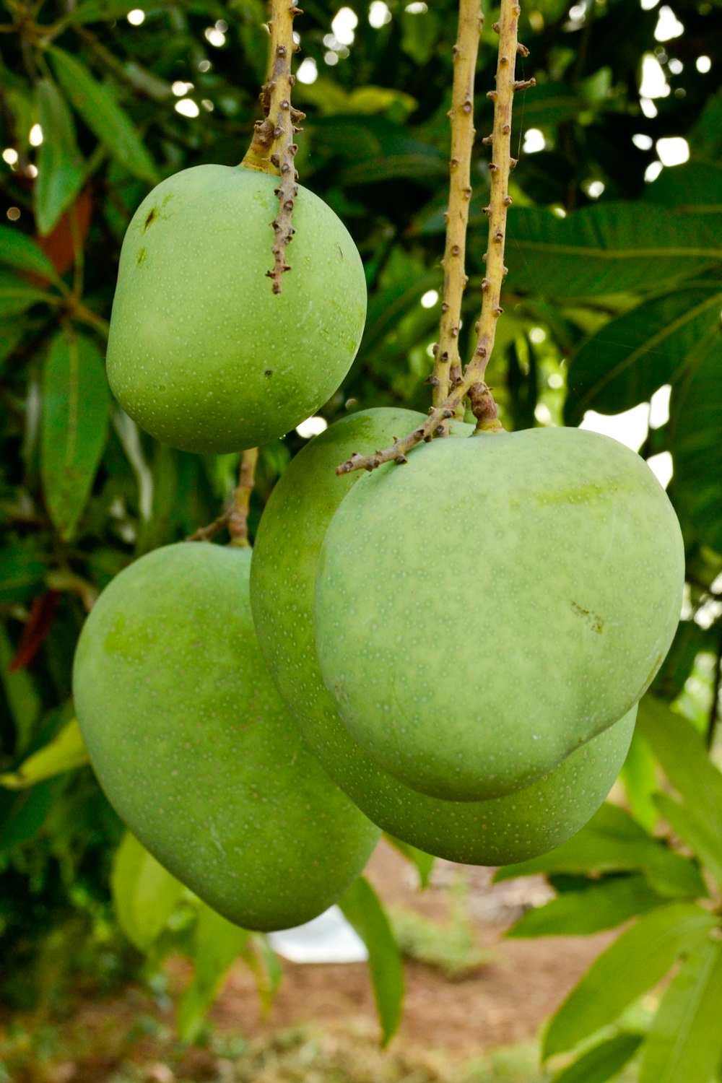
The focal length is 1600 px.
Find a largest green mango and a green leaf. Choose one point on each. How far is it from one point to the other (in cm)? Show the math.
Largest green mango: pixel (320, 714), depth ≈ 45.3 cm
Green leaf: pixel (73, 424), depth ≈ 69.7 cm
Difference in the image plane ≈ 15.1 cm
Depth difference = 69.7 − 45.3 = 24.4 cm
Total distance = √(difference in the image plane² + depth difference²) = √(15.1² + 24.4²) = 28.7 cm
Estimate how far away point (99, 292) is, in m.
0.817
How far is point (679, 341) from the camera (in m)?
0.667
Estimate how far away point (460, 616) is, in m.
0.393
